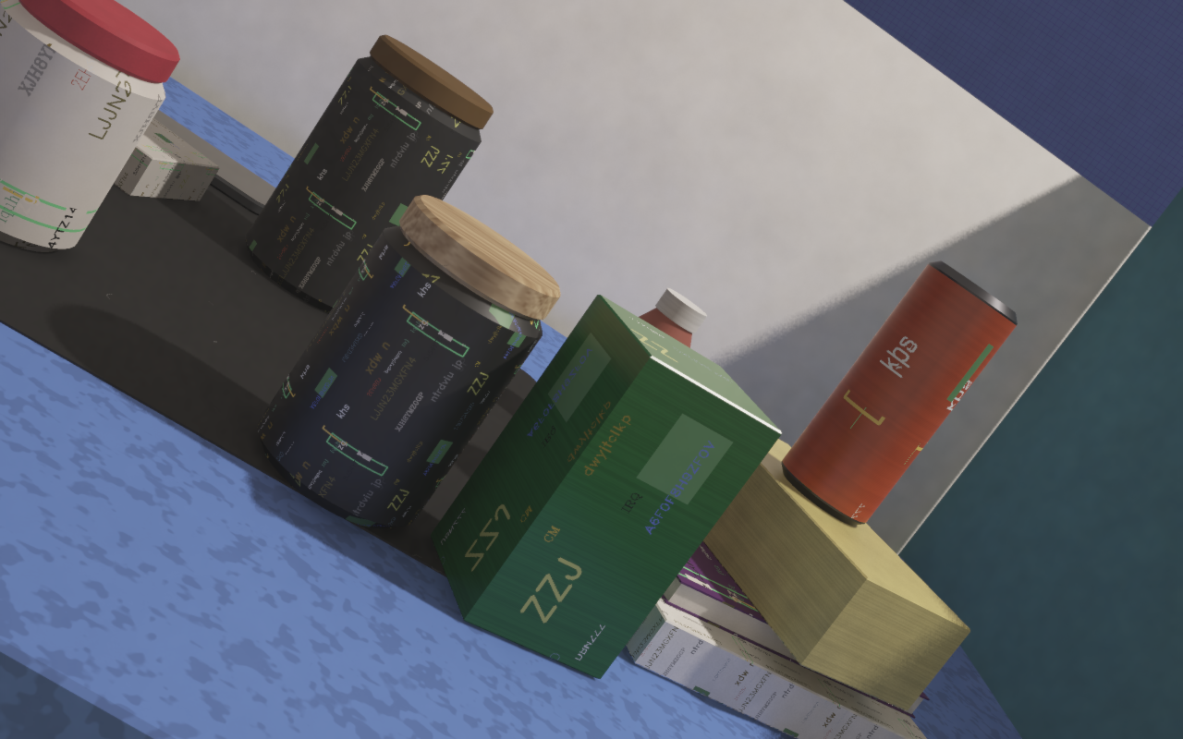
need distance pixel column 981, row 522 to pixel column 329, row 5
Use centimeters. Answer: 69.0cm
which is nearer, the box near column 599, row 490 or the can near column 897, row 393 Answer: the box
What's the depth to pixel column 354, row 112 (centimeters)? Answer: 79.7cm
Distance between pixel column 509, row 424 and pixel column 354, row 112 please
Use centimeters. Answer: 27.2cm
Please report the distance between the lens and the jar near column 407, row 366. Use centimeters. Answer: 55.7cm
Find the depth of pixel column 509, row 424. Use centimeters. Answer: 60.7cm
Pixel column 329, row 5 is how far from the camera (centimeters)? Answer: 117.7cm
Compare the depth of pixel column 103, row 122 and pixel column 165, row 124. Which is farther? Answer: pixel column 165, row 124
